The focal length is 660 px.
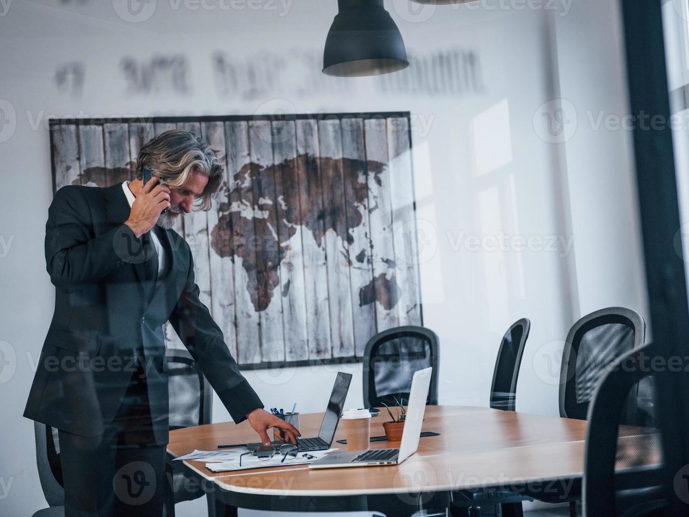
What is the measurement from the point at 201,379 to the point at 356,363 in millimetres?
763

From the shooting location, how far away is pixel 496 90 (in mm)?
3300

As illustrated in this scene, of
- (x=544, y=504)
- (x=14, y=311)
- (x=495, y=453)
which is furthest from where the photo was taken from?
(x=544, y=504)

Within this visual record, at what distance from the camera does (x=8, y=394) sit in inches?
101

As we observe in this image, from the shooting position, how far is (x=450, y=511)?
89.4 inches

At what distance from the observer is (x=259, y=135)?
311cm

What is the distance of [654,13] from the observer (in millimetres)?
1189

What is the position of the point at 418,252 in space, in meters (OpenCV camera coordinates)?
(0.36, -0.03, 3.25)

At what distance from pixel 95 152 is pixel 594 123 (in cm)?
255

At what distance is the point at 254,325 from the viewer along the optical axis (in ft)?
10.2

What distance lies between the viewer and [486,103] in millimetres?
3277

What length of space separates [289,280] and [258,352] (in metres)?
0.37

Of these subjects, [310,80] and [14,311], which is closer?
[14,311]

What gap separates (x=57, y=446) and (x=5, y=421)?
0.22 metres

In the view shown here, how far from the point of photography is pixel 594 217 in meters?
3.28

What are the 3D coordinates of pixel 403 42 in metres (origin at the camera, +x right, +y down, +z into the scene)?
(0.25, -0.93, 2.85)

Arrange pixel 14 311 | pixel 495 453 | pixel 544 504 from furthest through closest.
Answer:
pixel 544 504
pixel 14 311
pixel 495 453

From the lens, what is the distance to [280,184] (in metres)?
3.18

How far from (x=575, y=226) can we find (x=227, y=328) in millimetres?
1841

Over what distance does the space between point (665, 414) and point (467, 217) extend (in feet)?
7.68

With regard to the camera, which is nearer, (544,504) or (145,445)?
(145,445)

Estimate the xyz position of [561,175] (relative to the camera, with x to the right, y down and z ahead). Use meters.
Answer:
(1.13, -0.44, 3.48)

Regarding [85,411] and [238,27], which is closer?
[85,411]
